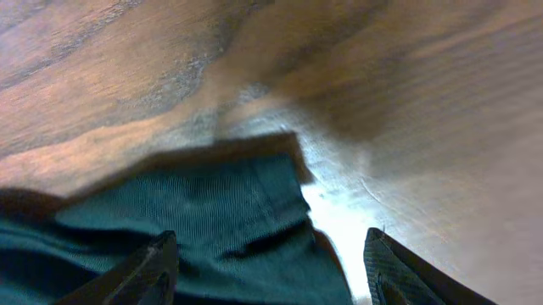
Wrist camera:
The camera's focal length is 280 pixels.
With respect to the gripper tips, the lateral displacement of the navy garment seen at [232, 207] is 0.015 meters to the left.
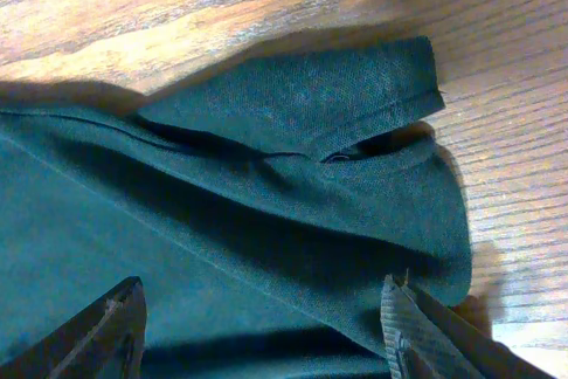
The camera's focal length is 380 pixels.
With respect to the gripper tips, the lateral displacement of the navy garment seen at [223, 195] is 0.017 meters to the left.
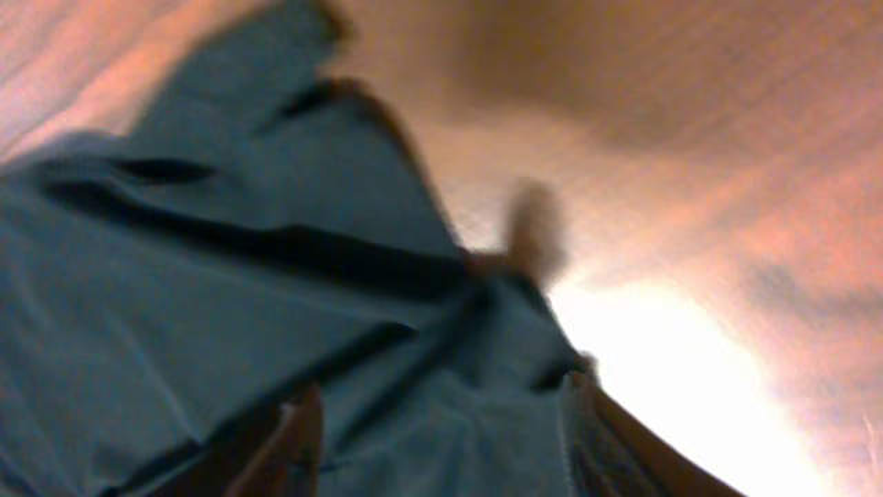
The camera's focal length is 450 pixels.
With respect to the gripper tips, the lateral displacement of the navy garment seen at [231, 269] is 0.096 meters to the left.
